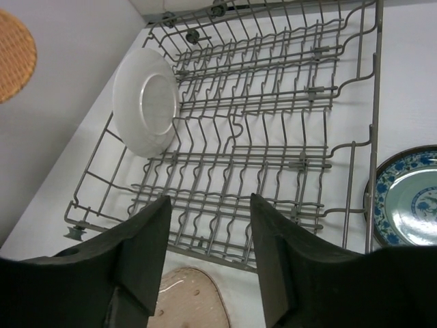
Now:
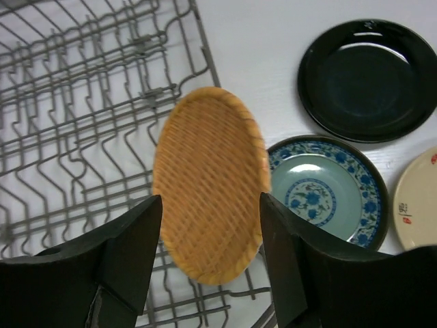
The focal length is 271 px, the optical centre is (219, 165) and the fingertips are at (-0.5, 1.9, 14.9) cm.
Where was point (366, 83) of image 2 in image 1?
out of view
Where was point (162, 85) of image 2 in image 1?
[325, 85]
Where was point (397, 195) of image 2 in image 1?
out of view
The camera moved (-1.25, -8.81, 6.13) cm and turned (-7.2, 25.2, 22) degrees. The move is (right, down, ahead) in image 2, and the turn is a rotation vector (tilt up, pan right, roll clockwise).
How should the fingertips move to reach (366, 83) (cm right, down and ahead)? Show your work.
Match in image 1: out of view, so can't triangulate
Estimated depth ≈ 30.2 cm
Right of the camera ≈ 16.5 cm
Down from the camera ≈ -9.3 cm
From the fingertips = (right, down, depth) − fingertips = (16.5, -9.3, 30.2) − (-0.5, 1.9, 14.9) = (17.0, -11.2, 15.3) cm
Between the fingers? no
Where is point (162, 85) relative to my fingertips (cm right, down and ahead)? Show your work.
Match in image 1: (325, 85)
Lens distortion: small
With the camera's turn undone = (325, 85) rotated by (7.2, -25.2, -22) degrees = (162, 39)
Shift in y = 39 − 85 = -46 px
Pixels from centre = 39 − 165 = -126 px
Depth = (focal length × move down − pixels from centre × move ahead) ÷ shift = (271 × (-8.81) − (-126) × 6.13) ÷ (-46) = (-2387.51 − (-772.38)) ÷ (-46) = -1615.13 ÷ (-46) = 35.1 cm
Right of the camera ≈ -7.5 cm
Down from the camera ≈ -10.6 cm
From the fingertips = (right, down, depth) − fingertips = (-7.5, -10.6, 35.1) − (-0.5, 1.9, 14.9) = (-7.0, -12.5, 20.2) cm
Between the fingers? no
